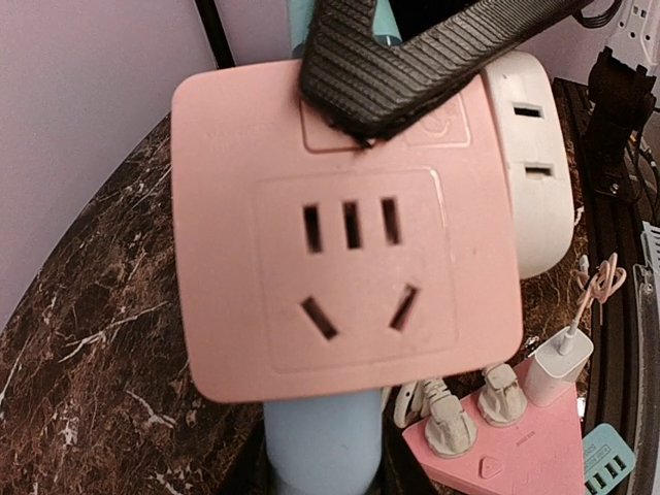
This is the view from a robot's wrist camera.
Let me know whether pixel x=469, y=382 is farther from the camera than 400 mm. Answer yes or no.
No
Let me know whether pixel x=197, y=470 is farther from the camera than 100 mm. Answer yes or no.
Yes
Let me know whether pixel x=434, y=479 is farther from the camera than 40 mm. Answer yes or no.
Yes
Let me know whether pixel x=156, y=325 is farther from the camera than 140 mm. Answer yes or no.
Yes
